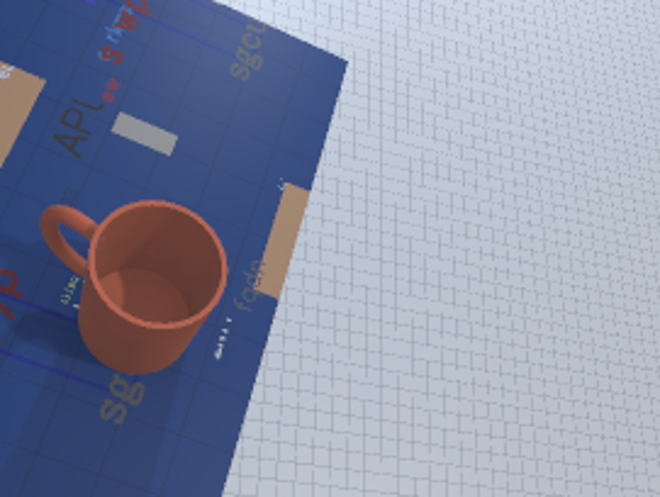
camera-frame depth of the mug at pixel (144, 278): 17 in
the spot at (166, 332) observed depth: 13 in
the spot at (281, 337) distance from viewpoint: 18 in
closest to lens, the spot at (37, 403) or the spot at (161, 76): the spot at (37, 403)
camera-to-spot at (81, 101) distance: 19 in
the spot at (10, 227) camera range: 16 in
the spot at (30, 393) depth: 15 in
